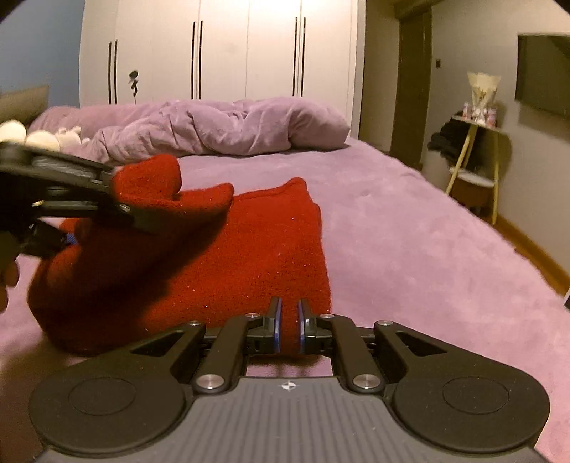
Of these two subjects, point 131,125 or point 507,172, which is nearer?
point 131,125

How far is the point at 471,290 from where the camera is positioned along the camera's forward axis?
0.784 ft

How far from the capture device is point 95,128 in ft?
2.70

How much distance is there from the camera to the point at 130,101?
1715mm

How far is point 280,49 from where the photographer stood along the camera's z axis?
1.62m

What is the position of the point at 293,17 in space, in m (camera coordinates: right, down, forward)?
(0.037, -1.700, 1.483)

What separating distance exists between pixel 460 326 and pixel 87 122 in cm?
132.5

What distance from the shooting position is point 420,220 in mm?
386

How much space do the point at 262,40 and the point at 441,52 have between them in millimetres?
1876

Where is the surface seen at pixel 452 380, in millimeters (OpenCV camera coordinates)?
(41, 34, 50)

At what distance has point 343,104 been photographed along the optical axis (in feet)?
6.07

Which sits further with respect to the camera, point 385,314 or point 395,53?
point 395,53

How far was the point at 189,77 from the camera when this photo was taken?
169.0 centimetres

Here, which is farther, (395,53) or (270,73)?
(395,53)

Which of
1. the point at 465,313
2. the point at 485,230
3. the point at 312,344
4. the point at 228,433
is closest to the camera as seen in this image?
the point at 228,433

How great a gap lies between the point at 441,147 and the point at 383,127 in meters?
1.86

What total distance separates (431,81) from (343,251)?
301.8 cm

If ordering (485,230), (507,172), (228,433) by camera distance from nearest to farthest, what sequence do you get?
(228,433) → (485,230) → (507,172)

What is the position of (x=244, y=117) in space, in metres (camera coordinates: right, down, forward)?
(-0.145, -0.406, 0.796)

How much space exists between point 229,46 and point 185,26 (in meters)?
0.44

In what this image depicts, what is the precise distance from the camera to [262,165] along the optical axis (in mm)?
658

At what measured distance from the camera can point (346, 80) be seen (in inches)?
68.88

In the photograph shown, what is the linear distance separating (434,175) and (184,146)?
1.89 metres
